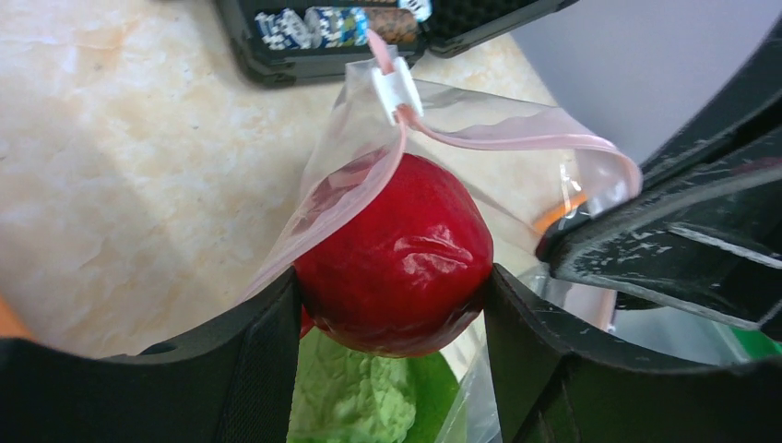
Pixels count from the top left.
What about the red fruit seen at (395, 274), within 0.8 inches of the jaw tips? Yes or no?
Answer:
No
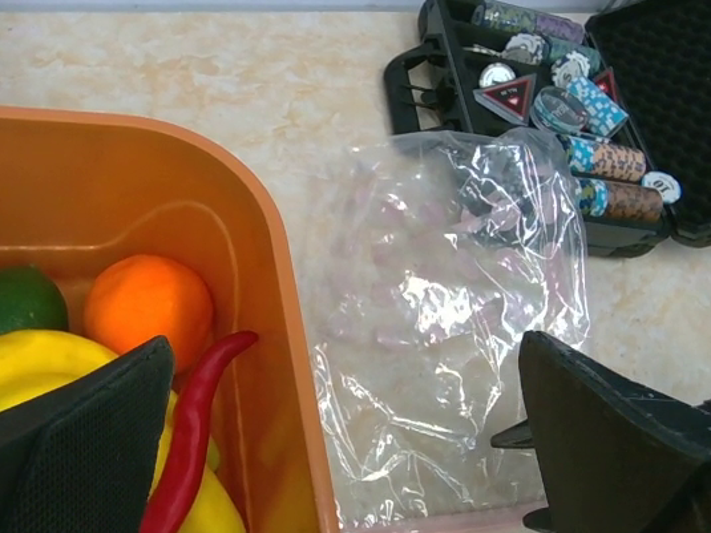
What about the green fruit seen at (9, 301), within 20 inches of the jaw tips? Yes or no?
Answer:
Yes
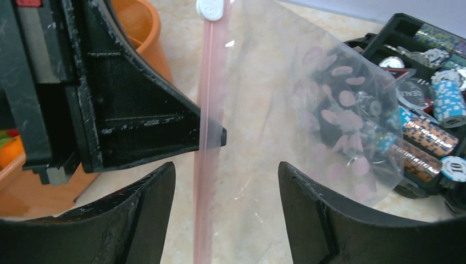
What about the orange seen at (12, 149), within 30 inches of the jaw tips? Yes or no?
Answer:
Yes
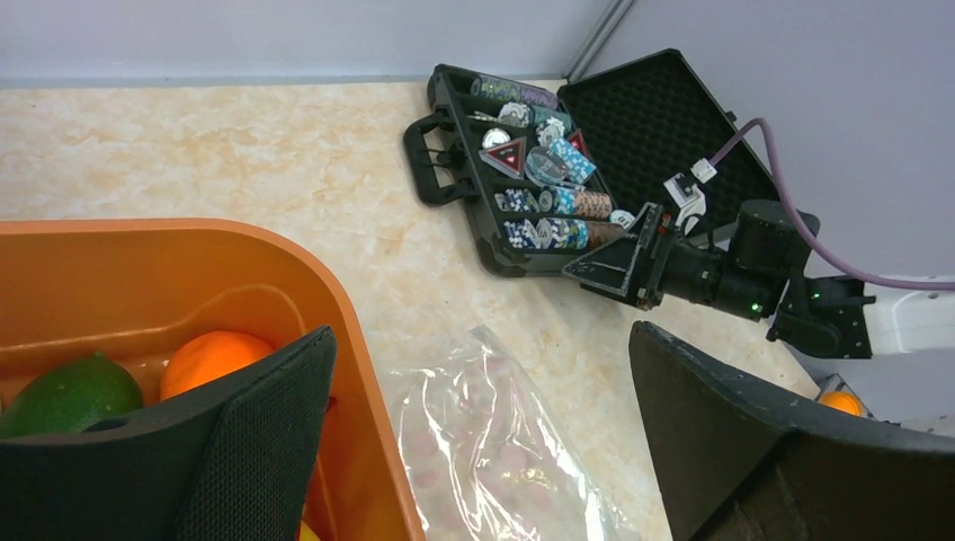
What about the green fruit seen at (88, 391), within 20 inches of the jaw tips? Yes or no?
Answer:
Yes
